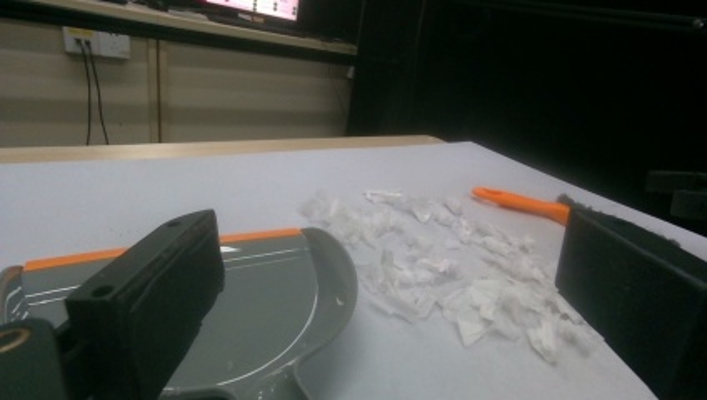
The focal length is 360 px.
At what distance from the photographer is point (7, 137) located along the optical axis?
42.87 inches

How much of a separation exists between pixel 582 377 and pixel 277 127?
1.622 meters

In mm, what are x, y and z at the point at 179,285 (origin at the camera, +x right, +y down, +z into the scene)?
(-34, 17, 70)

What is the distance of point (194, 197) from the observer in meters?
0.326

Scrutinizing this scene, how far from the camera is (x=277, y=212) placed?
0.331 meters

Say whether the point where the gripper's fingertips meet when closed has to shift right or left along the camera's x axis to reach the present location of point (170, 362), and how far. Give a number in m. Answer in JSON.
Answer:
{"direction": "left", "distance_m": 0.044}

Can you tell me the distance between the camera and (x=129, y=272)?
0.201 feet

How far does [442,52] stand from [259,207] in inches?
54.90

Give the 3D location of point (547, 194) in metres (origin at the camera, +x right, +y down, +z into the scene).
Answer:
(0.293, -0.009, 0.544)

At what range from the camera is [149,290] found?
0.061 meters

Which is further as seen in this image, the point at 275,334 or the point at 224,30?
the point at 224,30

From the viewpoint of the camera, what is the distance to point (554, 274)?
32.5cm

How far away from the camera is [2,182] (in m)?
0.287

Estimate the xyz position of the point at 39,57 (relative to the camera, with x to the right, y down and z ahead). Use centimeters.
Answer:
(-93.0, -42.3, 106.2)

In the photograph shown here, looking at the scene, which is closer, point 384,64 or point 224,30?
point 224,30

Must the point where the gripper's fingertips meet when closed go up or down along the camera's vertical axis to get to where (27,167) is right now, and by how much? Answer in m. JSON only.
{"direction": "up", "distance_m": 0.036}

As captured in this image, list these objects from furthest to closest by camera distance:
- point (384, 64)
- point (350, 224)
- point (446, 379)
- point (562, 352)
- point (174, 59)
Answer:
point (384, 64) > point (174, 59) > point (350, 224) > point (562, 352) > point (446, 379)

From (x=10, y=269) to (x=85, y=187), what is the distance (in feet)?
0.393

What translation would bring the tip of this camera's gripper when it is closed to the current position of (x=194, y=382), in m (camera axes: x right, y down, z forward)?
(-0.085, 0.079, 0.057)

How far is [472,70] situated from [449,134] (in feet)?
0.851

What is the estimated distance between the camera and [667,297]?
2.51 inches

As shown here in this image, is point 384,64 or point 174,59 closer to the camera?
point 174,59

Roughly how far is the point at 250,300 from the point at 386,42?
4.754 ft

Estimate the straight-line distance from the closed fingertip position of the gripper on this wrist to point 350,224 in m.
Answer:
0.224

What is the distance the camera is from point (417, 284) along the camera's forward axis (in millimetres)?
277

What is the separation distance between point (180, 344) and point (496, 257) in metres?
0.314

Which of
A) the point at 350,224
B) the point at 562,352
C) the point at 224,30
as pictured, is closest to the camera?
the point at 562,352
